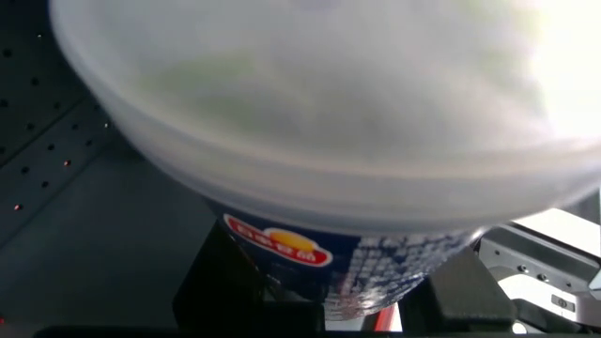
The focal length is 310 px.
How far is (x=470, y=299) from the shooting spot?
0.221ft

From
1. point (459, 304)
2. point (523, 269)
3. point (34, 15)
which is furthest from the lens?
point (523, 269)

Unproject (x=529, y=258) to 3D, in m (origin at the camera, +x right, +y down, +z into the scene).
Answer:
(0.323, 0.122, 0.430)

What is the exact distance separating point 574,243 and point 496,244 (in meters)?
0.098

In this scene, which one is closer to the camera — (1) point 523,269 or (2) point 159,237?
(2) point 159,237

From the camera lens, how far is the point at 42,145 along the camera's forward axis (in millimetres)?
248

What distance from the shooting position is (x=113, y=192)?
0.279m

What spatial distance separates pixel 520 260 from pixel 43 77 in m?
0.576

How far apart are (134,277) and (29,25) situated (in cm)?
19.6

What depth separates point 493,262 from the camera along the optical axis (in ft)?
1.379

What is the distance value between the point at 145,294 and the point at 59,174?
0.443 ft

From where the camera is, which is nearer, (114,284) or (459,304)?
(459,304)

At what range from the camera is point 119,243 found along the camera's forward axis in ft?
0.837

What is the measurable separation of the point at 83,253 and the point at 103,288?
37mm

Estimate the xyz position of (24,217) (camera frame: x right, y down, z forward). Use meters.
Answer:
(-0.228, 0.038, 0.254)

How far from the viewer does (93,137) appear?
0.291 meters

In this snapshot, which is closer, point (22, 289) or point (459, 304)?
point (459, 304)

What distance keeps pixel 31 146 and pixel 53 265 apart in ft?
0.313

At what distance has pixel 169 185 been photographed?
288 millimetres

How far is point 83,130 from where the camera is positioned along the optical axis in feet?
0.912

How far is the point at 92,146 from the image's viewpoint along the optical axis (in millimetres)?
292

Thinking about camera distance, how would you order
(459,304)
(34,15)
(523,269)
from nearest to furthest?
(459,304), (34,15), (523,269)

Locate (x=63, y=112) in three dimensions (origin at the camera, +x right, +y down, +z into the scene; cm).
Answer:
(-19.9, -5.0, 25.7)
